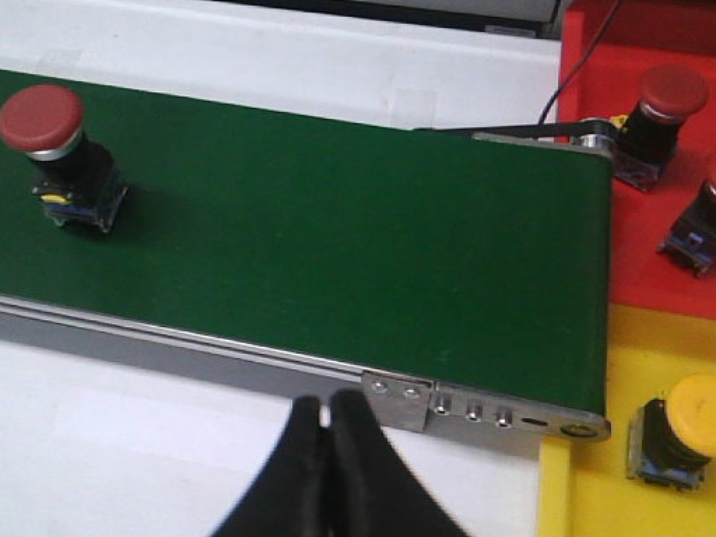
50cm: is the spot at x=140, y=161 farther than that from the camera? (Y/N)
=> N
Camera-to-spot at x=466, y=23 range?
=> 54.1cm
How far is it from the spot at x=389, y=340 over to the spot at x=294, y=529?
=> 25.8cm
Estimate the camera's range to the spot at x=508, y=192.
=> 37.3cm
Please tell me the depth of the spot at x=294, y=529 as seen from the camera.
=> 7.4cm
